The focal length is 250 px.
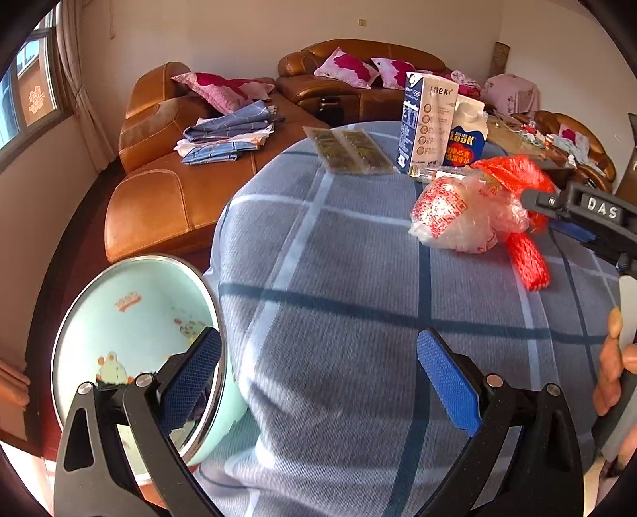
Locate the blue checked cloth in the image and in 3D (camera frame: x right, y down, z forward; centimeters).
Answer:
(339, 278), at (1.4, 1.3, 17.6)

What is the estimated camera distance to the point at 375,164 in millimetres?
287

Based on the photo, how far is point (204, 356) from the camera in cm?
8.9

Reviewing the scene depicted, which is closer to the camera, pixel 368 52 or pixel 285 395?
pixel 285 395

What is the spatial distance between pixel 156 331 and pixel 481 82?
4.291 m

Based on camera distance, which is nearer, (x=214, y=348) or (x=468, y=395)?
(x=468, y=395)

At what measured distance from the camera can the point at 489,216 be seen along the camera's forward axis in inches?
6.47

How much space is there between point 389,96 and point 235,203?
75.17 inches

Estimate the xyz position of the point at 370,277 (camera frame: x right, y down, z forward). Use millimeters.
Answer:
(39, 12, 180)

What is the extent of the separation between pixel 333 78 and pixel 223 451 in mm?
2187

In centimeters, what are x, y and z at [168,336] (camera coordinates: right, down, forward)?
(-21.5, 10.7, 29.1)

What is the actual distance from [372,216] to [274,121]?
89.4 centimetres

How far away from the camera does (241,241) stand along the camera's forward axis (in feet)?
0.653

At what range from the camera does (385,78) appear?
173.3 cm

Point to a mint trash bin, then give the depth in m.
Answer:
(131, 330), 0.240 m

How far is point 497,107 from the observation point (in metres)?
2.139

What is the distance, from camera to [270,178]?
0.258m

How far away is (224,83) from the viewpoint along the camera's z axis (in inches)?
42.27
